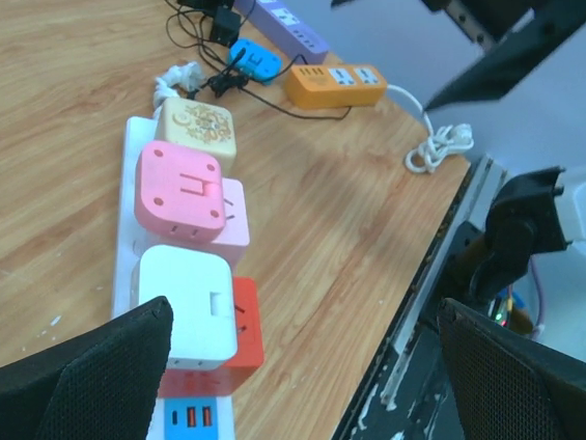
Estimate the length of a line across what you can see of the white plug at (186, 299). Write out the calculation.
Physical span ≈ 6.6 cm
Opposite edges: (186, 249), (186, 368)
Span in pixels = 368 - 249 = 119 px
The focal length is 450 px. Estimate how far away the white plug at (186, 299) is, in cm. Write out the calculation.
Distance from the camera = focal length · physical span / span in pixels = 450 · 6.6 / 119 = 25.0 cm
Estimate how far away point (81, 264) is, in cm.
33.9
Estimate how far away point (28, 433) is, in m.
0.073
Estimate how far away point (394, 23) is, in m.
0.694
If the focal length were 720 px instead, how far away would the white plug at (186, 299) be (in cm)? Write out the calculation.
Distance from the camera = focal length · physical span / span in pixels = 720 · 6.6 / 119 = 39.9 cm
